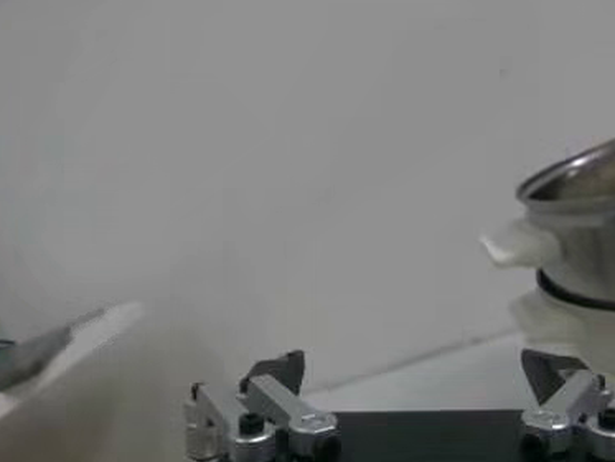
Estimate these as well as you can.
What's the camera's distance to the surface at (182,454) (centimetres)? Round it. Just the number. 84
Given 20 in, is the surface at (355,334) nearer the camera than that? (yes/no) no
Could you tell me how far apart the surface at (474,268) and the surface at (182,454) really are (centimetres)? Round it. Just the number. 51
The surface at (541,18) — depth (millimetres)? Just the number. 635
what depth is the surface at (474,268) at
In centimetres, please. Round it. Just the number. 71
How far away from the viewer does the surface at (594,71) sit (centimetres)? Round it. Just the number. 63
